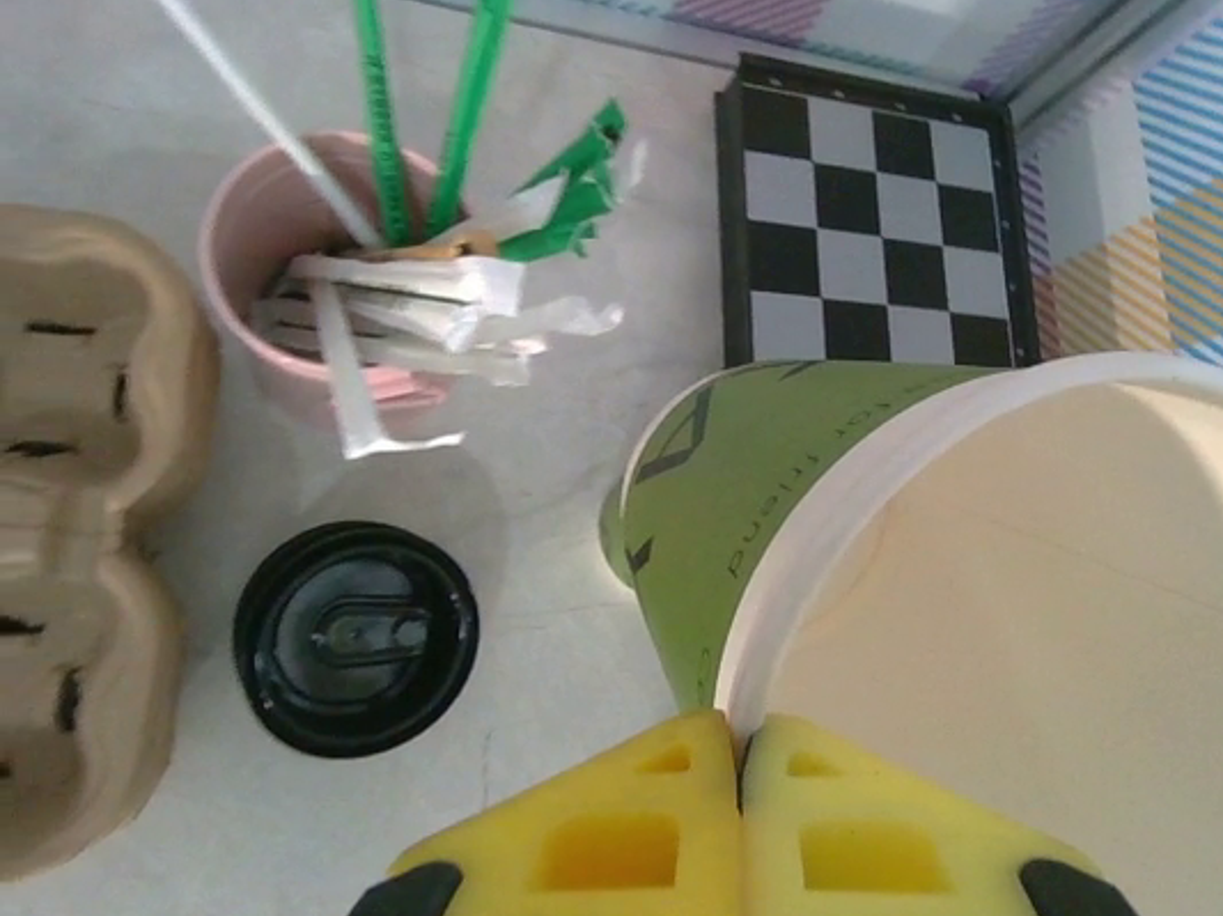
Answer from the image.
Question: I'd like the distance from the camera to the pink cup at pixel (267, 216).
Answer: 0.351 m

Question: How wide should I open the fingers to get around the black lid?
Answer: 0.089 m

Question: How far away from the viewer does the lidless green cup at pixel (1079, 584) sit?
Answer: 0.149 m

